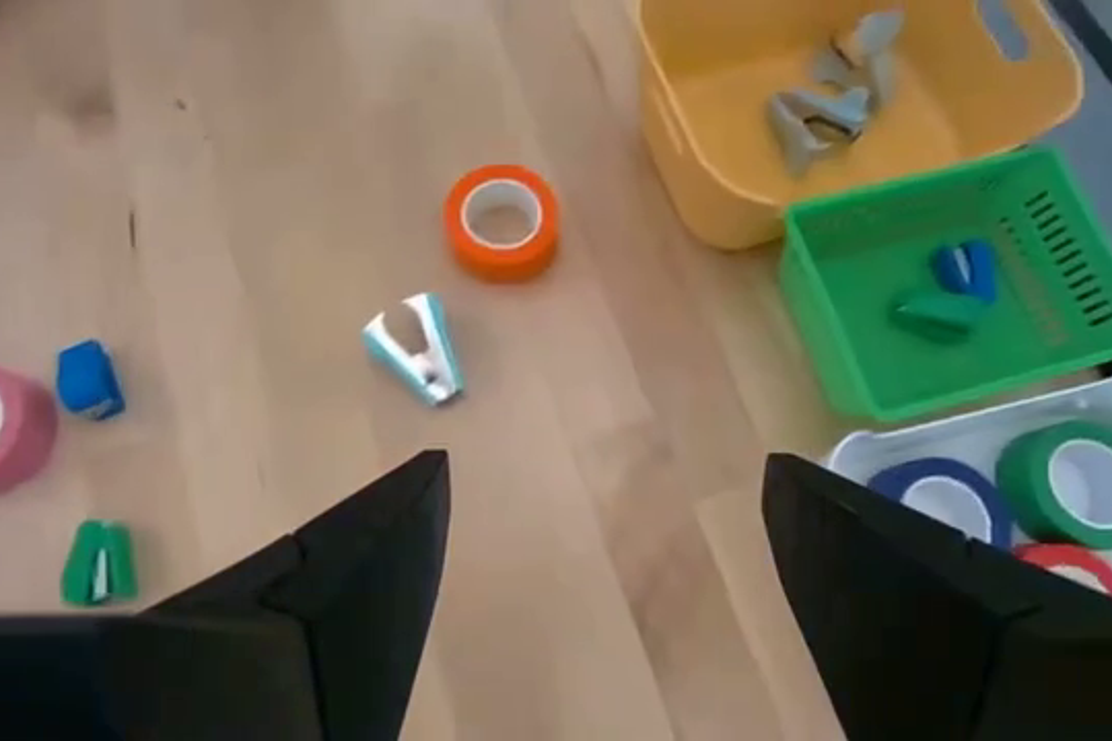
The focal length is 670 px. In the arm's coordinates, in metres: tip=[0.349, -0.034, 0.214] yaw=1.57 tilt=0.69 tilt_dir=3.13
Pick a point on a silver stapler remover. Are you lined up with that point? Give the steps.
Silver stapler remover: pixel (419, 353)
Going straight down, the gripper lands at: (569, 560)
Error right in the image ≈ -0.079 m
Error up in the image ≈ 0.106 m
Image right, in the arm's axes = (cos(yaw), sin(yaw)) = (cos(1.57), sin(1.57)) = (0.001, 1.000)
Image up, in the arm's axes = (-sin(yaw), cos(yaw)) = (-1.000, 0.001)
Move = error right × image right + error up × image up = -0.079 × (0.001, 1.000) + 0.106 × (-1.000, 0.001) = (-0.106, -0.079) m
New position = tip + move = (0.349, -0.034) + (-0.106, -0.079) = (0.243, -0.113) m
Length of the move = √((-0.106)² + (-0.079)²) = 0.132 m
Lined up (within 0.02 m)? 0.132 ≥ 0.02, so no
